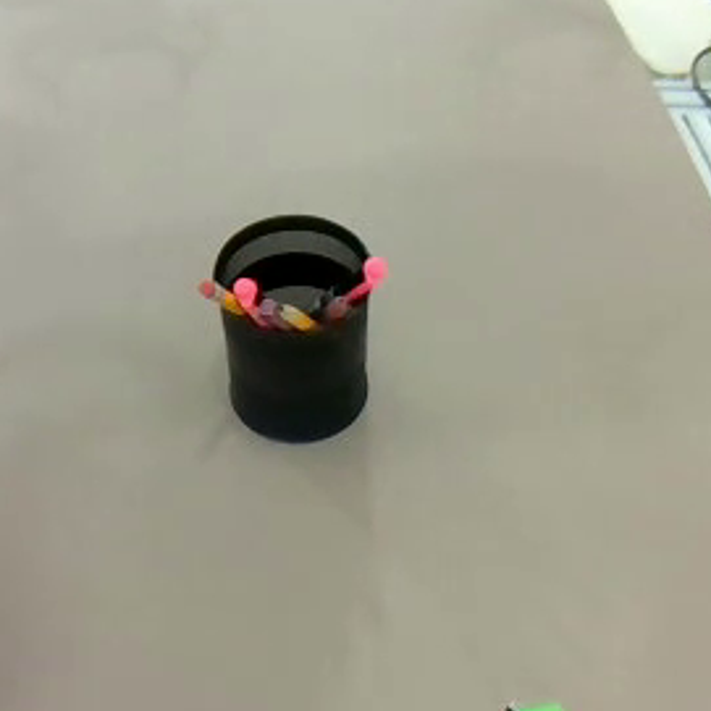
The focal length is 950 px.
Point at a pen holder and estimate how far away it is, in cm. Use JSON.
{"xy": [297, 381], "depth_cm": 49.0}
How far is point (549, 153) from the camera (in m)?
0.648
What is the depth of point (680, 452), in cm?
51.4
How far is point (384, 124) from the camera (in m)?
0.674
